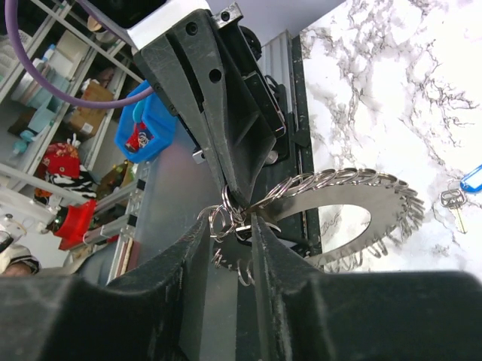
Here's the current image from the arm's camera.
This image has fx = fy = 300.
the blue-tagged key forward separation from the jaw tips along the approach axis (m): 0.127
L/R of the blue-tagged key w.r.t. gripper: right
